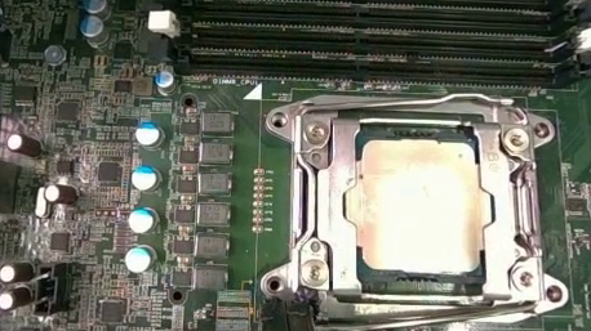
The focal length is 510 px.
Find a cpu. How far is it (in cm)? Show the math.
Position in the image: (417, 209)
Edges: (343, 206), (489, 206)
Span in the image = 489 − 343 = 146 px
Real span ≈ 5.0 cm
Distance from the camera = focal length × real span ÷ span in the image = 510 × 5.0 ÷ 146 = 17.5 cm
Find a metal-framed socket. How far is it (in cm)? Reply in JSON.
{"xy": [314, 193], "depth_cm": 17.4}
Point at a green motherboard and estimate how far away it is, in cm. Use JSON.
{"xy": [102, 102], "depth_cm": 18.4}
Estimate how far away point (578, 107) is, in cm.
18.7
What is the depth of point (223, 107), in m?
0.185
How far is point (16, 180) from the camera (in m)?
0.178
